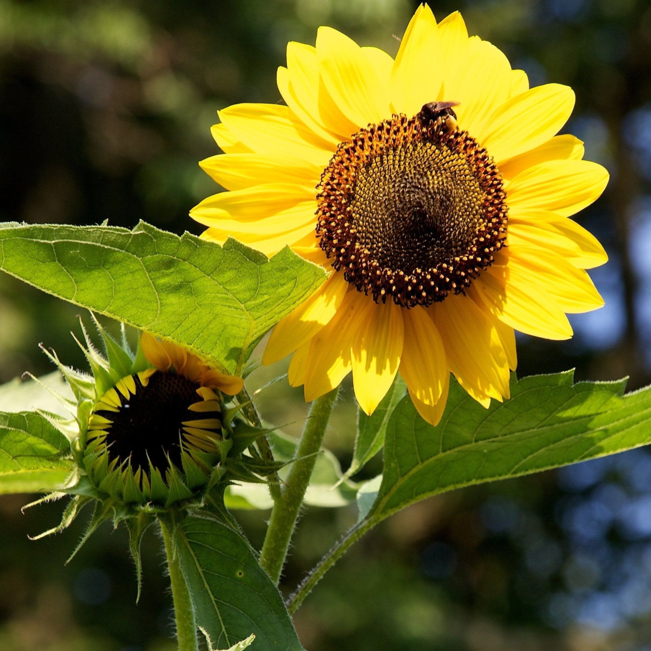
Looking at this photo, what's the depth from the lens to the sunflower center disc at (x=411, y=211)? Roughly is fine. Roughly 0.42 m
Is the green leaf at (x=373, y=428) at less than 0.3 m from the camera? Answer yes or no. No
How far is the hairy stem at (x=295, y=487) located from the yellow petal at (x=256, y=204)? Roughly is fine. Roughly 0.09 m
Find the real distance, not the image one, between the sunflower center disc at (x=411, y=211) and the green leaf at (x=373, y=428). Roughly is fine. Roughly 0.09 m
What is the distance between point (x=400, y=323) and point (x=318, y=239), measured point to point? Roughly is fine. Roughly 0.04 m
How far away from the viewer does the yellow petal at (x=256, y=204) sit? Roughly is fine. Roughly 0.42 m
